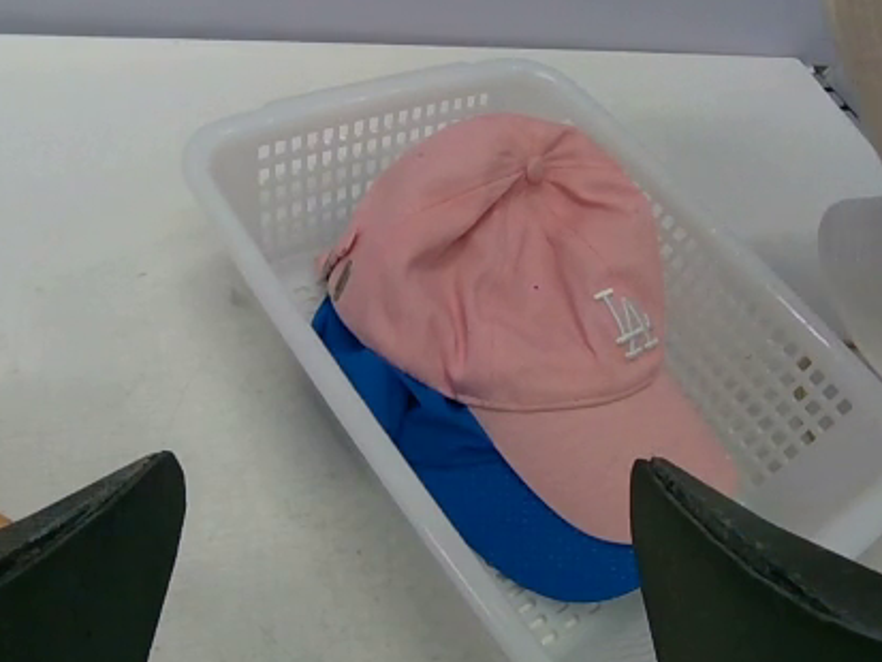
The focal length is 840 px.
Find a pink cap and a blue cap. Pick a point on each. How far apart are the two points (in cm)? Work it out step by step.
Pink cap: at (492, 268), depth: about 43.8 cm
Blue cap: at (507, 524), depth: about 42.6 cm
Gap in the image plane: about 13.1 cm
Depth gap = 43.8 - 42.6 = 1.2 cm
Total distance = sqrt(gap in the image plane^2 + depth gap^2) = sqrt(13.1^2 + 1.2^2) = 13.2 cm
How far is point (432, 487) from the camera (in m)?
0.434
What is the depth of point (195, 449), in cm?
43.7
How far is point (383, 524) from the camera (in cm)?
43.9
